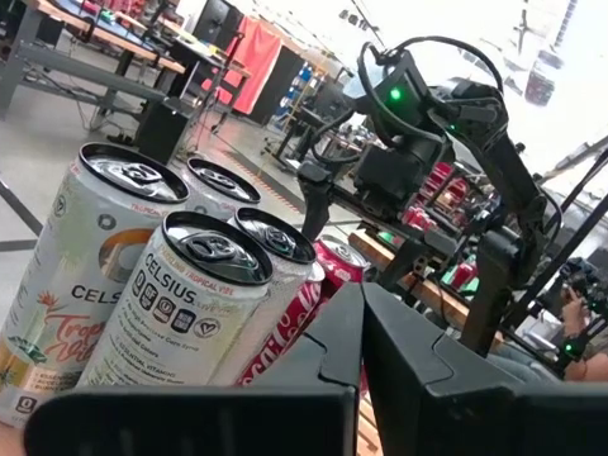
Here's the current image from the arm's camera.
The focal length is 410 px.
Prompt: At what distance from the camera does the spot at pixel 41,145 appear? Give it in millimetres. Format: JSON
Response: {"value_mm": 2800}

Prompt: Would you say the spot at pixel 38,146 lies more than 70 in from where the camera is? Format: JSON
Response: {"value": true}

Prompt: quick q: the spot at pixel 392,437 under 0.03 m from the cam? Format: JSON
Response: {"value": false}

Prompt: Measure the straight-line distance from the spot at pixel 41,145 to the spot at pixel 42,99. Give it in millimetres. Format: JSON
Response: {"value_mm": 948}

